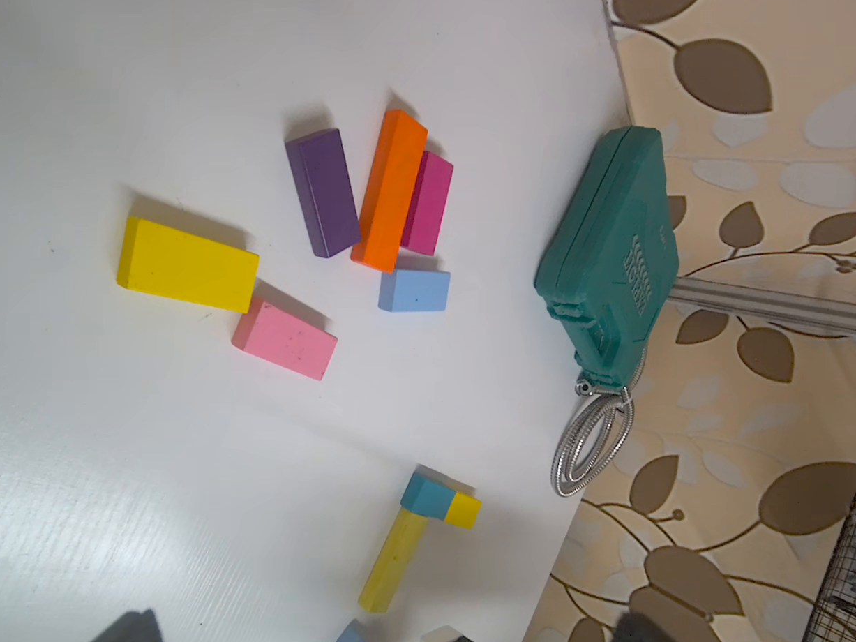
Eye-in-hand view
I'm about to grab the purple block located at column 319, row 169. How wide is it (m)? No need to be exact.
A gripper closing on the purple block located at column 319, row 169 needs an opening of about 0.03 m.
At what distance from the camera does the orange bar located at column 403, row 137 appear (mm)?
The camera is separated from the orange bar located at column 403, row 137 by 288 mm.
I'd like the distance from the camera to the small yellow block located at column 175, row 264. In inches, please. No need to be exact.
Seen from the camera, the small yellow block located at column 175, row 264 lies at a depth of 8 in.
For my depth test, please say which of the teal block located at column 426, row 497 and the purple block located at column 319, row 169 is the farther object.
Checking the teal block located at column 426, row 497 against the purple block located at column 319, row 169, the farther from the camera turns out to be the teal block.
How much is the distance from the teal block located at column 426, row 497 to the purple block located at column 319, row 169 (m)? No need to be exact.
The vector from the teal block located at column 426, row 497 to the purple block located at column 319, row 169 has a length of 0.27 m.
